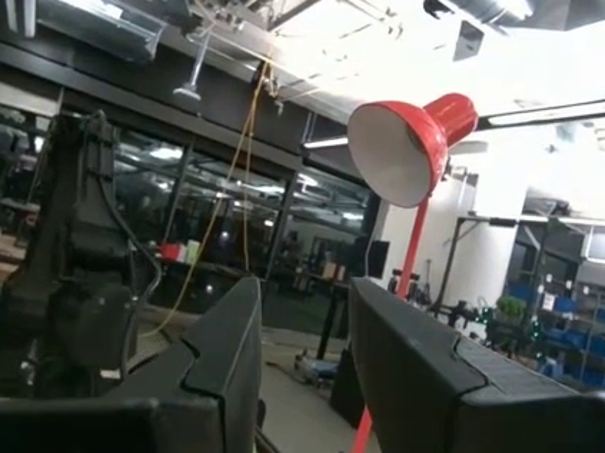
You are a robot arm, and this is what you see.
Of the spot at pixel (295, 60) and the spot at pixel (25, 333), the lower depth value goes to the spot at pixel (25, 333).
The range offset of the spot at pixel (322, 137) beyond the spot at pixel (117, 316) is 4.91 metres.
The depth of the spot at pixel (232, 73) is 4.93 metres.
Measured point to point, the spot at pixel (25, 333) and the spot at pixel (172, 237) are 4.19 metres apart.
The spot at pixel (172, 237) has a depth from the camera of 4.73 metres.
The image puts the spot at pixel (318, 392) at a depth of 4.11 metres.
